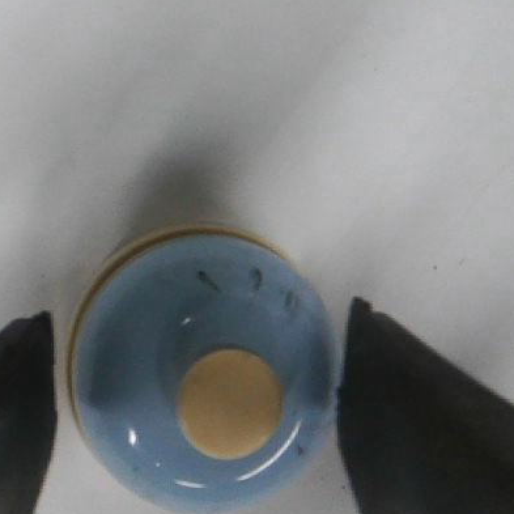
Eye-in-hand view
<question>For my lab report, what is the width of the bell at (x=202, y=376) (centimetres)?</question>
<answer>5.5 centimetres</answer>
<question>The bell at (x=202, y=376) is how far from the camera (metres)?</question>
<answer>0.116 metres</answer>
